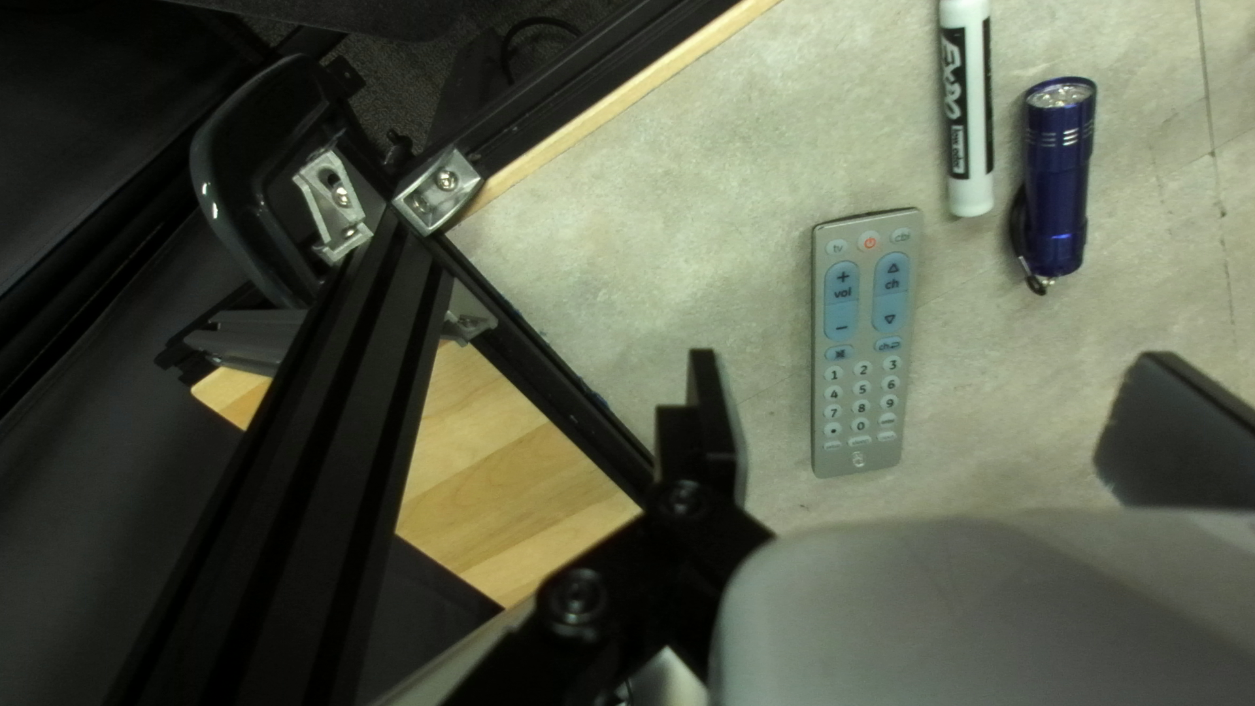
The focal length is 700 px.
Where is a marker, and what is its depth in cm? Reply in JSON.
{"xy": [974, 84], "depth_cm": 27.1}
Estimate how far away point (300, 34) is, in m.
0.992
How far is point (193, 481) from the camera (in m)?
0.602
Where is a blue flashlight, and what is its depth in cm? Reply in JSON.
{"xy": [1048, 209], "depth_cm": 30.6}
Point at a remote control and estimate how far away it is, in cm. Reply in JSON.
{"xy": [865, 244], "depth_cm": 30.8}
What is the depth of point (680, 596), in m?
0.105
